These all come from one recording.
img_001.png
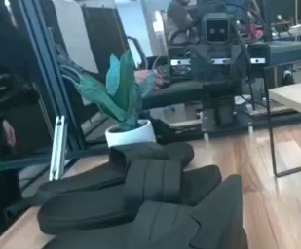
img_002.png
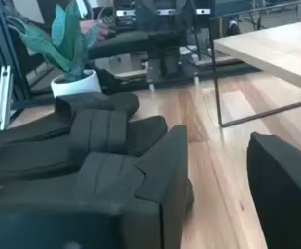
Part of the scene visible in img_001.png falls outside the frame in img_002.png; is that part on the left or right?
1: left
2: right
1
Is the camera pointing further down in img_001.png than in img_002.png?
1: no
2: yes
1
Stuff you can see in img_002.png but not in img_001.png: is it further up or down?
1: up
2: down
2
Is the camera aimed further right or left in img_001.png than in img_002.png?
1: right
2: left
2
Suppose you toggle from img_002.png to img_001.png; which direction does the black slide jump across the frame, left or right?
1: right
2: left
1
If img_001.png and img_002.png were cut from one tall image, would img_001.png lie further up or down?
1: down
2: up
2
